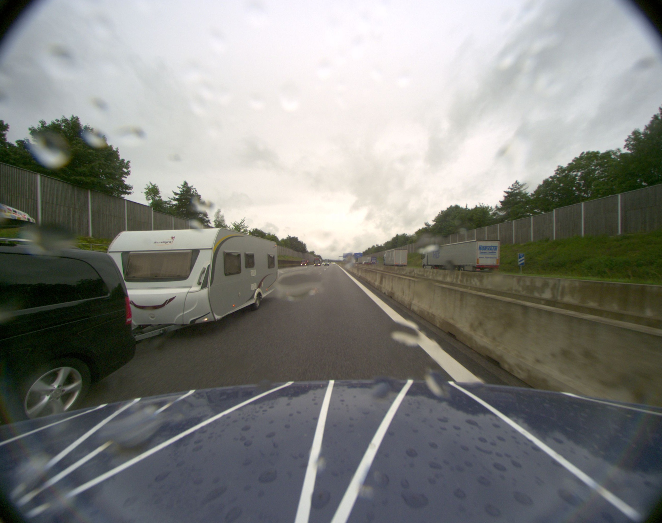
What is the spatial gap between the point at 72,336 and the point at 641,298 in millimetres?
9477

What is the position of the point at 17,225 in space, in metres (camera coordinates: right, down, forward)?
(-2.97, -0.36, 2.20)

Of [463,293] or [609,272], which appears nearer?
[463,293]

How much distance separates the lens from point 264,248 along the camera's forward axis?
28.3 ft

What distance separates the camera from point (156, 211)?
32.1m

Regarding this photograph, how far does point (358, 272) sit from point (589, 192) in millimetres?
41690

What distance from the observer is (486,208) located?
182 feet

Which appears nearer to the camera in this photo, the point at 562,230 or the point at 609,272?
the point at 609,272

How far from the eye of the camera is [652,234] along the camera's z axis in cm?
2340

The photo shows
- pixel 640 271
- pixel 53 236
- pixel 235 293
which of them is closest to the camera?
pixel 53 236

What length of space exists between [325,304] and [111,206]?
3037cm

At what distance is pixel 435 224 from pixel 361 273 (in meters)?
62.9

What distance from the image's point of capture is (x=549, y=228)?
36.6 m

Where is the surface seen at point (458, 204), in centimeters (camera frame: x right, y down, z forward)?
(3850, -1826, 7100)

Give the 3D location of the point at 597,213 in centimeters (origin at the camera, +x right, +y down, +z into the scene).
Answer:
(3409, -651, 2988)

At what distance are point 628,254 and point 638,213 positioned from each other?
7.02m

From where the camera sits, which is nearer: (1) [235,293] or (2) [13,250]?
(2) [13,250]

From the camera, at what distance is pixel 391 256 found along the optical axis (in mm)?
49312

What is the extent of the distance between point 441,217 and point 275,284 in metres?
75.6

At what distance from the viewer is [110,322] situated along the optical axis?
286cm

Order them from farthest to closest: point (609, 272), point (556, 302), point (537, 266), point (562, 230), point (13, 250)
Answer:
point (562, 230)
point (537, 266)
point (609, 272)
point (556, 302)
point (13, 250)

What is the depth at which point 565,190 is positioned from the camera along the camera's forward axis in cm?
3696

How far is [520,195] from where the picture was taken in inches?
1748
